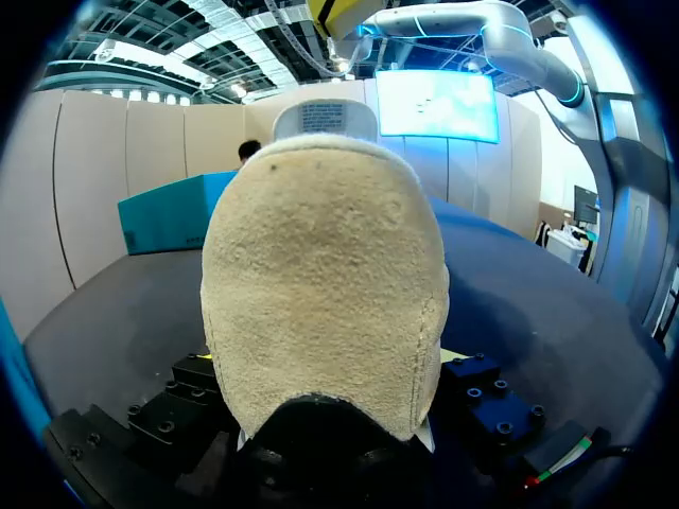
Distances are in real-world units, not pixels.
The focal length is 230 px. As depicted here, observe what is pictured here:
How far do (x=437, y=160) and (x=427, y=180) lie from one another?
0.777 feet

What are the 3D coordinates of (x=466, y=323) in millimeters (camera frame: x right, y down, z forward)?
(107, 54, 160)

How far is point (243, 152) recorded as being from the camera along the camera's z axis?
155.0cm

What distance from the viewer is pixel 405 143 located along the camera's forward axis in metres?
1.851

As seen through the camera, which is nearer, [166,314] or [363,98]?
[166,314]

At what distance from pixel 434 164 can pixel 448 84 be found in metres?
0.831

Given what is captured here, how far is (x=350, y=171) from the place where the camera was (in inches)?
1.81

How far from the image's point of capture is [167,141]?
158.5 cm

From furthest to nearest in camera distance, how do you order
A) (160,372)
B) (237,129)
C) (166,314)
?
(237,129) > (166,314) > (160,372)

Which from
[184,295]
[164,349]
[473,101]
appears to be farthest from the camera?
[473,101]

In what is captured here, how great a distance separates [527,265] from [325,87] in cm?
253.7

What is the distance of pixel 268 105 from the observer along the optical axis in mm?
2131

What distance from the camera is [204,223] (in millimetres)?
364

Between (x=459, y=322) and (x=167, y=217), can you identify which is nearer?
(x=459, y=322)

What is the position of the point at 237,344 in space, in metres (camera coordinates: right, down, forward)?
(-0.025, 0.021, 0.049)

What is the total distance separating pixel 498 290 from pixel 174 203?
1.756ft

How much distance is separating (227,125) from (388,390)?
2.928 meters

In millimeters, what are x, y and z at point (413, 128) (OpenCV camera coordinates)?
(642, -1114, 1595)

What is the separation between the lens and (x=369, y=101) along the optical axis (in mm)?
1867

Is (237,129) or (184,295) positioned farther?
(237,129)

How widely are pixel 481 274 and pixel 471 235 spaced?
17.3 centimetres

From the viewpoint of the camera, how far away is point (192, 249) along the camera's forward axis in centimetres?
38.3

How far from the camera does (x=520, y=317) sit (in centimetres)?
15.3
